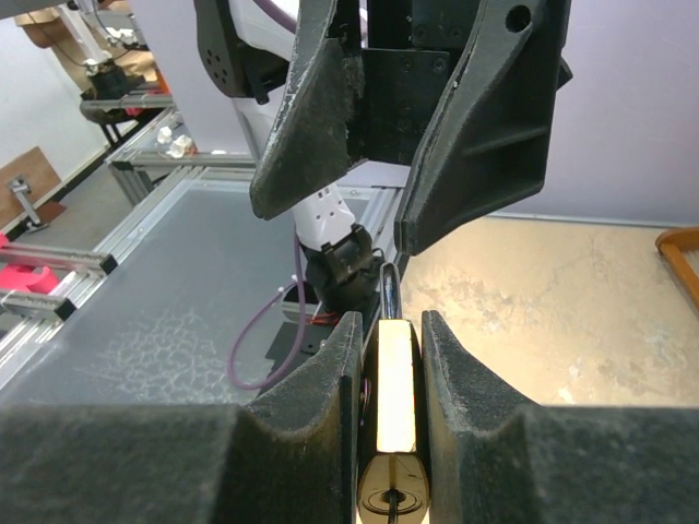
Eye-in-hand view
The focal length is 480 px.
(1) Please report the distance between the lens and the gold lock located at (397, 393). Report lengths in centimetres. Round it. Just the number.
Solution: 11
(2) Compute the depth difference, the point at (585, 341) minus the point at (508, 402). Report lengths in centimetres. Round it. Just the number.
Solution: 51
(3) Report the depth value at the point at (223, 371). Report lengths in centimetres. Round it. Just the number.
Solution: 68
(4) is the point at (96, 151) behind the point at (415, 211) depth-wise
Solution: yes
(5) Please estimate how far the gold lock located at (397, 393) lies from the point at (585, 341). Report lengths in centimetres. Round it. Just the number.
Solution: 57
(6) Who's farther from the camera here, the point at (85, 142) or the point at (91, 384)?
Solution: point at (85, 142)
(7) Estimate the distance that separates the point at (85, 142) and the point at (96, 151). Report lengths in centimetres. Round it. Just the number.
Solution: 8
